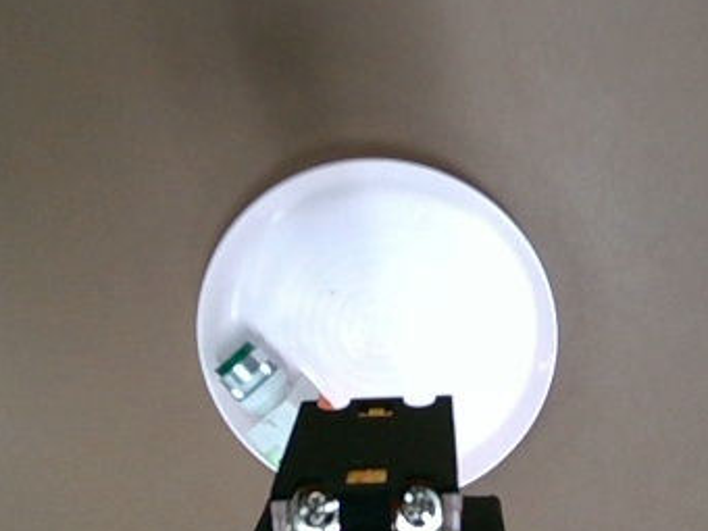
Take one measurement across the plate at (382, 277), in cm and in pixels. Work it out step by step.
Physical span ≈ 18.3 cm
Edge pixels: (201, 301), (557, 333)
Span in pixels = sqrt((557 - 201)^2 + (333 - 301)^2) = 357 px
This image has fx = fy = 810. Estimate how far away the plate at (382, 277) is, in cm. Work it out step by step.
Depth = focal length * physical span / span in pixels = 810 * 18.3 / 357 = 41.5 cm
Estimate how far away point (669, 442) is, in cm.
43.5
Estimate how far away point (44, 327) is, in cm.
43.2
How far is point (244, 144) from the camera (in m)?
0.409
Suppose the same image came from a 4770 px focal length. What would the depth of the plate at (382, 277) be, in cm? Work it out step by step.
Depth = focal length * physical span / span in pixels = 4770 * 18.3 / 357 = 244.5 cm
